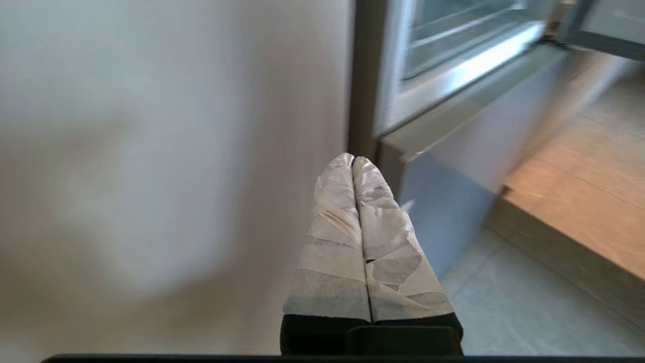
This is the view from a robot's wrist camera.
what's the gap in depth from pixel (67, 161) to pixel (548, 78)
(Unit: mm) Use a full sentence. The distance from the camera to pixel (548, 78) exceeds that to pixel (67, 161) by 428 mm.
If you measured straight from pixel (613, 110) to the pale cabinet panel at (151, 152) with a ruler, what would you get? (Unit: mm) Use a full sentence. distance from pixel (613, 110) to the pale cabinet panel at (151, 152) is roughly 2421 mm
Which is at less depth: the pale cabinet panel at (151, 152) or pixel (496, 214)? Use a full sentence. Of pixel (496, 214) and the pale cabinet panel at (151, 152), the one nearer the lens is the pale cabinet panel at (151, 152).
